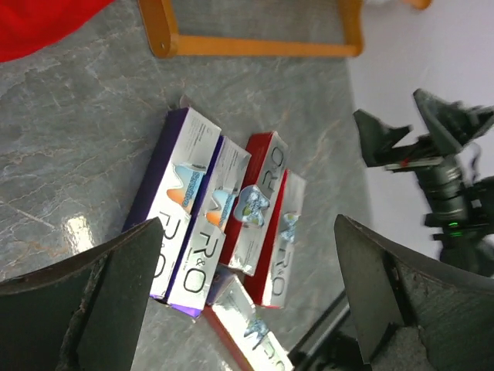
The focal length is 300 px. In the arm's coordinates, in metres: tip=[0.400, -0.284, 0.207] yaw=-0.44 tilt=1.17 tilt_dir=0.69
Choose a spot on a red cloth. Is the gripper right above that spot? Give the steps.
Red cloth: at (33, 25)
Spot straight below the gripper: (107, 222)
Offset right in the picture ≈ -0.071 m
Offset up in the picture ≈ 0.156 m
Picture right, in the arm's axes = (cos(yaw), sin(yaw)) = (cos(-0.44), sin(-0.44)) = (0.905, -0.426)
Picture up, in the arm's axes = (-sin(yaw), cos(yaw)) = (0.426, 0.905)
Move = offset right · picture right + offset up · picture up = -0.071 · (0.905, -0.426) + 0.156 · (0.426, 0.905) = (0.002, 0.171) m
Target = tip + move = (0.400, -0.284) + (0.002, 0.171) = (0.402, -0.113) m
Length of the move = √(0.002² + 0.171²) = 0.171 m
Lined up (within 0.02 m)? 0.171 ≥ 0.02, so no
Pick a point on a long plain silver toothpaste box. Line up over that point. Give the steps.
Long plain silver toothpaste box: at (168, 193)
Spot straight below the gripper: (107, 222)
Offset right in the picture ≈ 0.043 m
Offset up in the picture ≈ 0.028 m
Picture right, in the arm's axes = (cos(yaw), sin(yaw)) = (cos(-0.44), sin(-0.44)) = (0.905, -0.426)
Picture up, in the arm's axes = (-sin(yaw), cos(yaw)) = (0.426, 0.905)
Move = offset right · picture right + offset up · picture up = 0.043 · (0.905, -0.426) + 0.028 · (0.426, 0.905) = (0.051, 0.007) m
Target = tip + move = (0.400, -0.284) + (0.051, 0.007) = (0.451, -0.277) m
Length of the move = √(0.051² + 0.007²) = 0.051 m
Lined up to begin with (within 0.02 m)? 0.051 ≥ 0.02, so no
